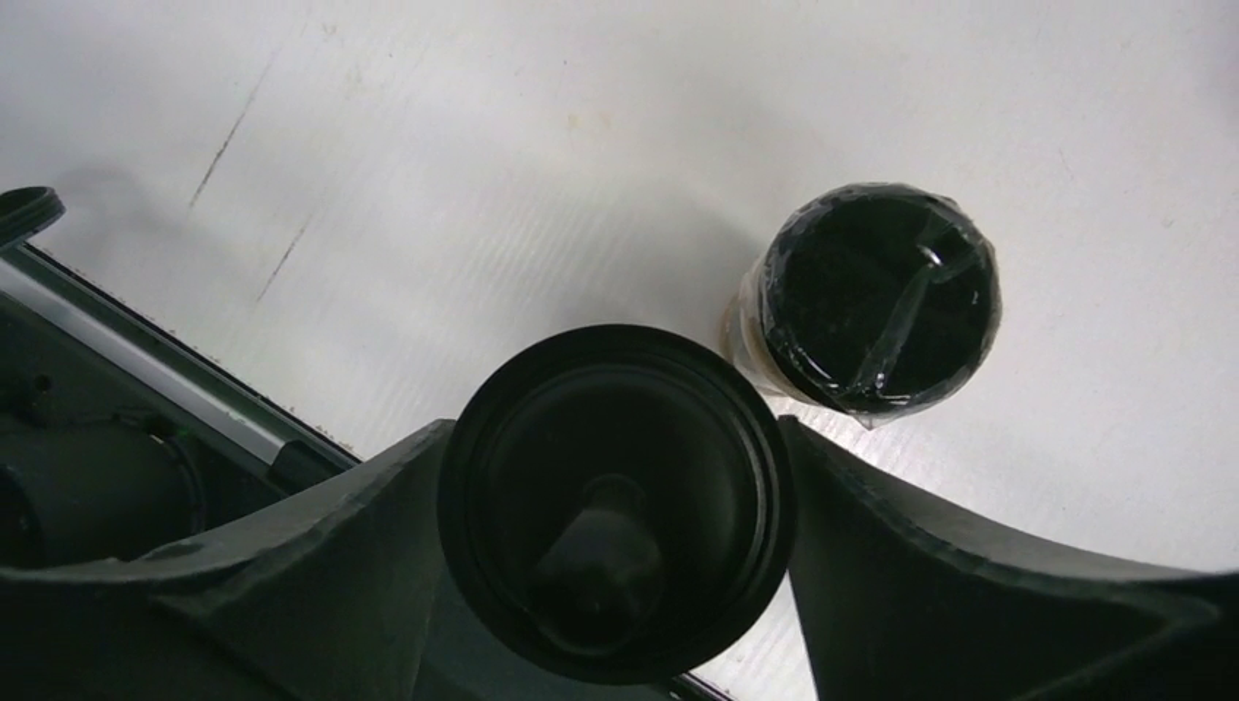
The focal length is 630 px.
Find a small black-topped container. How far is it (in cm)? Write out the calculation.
Pixel: (867, 307)
Edge pixels: (759, 261), (993, 341)
Apparent size = √((993 - 759)² + (341 - 261)²) = 247 px
Actual size ≈ 4.1 cm
Depth = focal length · actual size / apparent size = 630 · 4.1 / 247 = 10.5 cm
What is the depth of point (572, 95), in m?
0.216
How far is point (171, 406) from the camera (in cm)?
22.6
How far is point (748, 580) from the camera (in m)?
0.104
